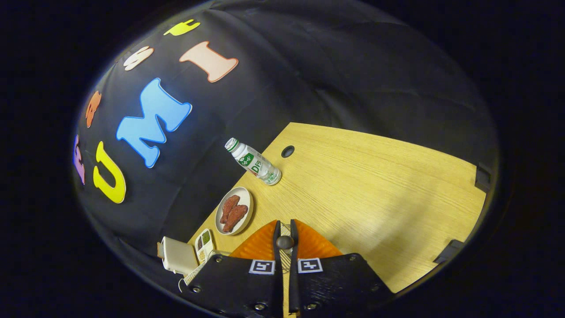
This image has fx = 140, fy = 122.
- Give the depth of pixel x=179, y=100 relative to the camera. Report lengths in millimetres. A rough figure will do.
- 405mm.
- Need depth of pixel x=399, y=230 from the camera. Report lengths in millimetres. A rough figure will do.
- 157mm.
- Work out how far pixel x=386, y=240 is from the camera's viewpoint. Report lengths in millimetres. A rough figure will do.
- 162mm.
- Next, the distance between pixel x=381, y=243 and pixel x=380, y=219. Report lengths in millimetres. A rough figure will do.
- 50mm.
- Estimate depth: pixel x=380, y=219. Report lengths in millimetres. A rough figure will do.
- 195mm.
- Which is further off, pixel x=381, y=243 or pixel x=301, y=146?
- Pixel x=301, y=146.
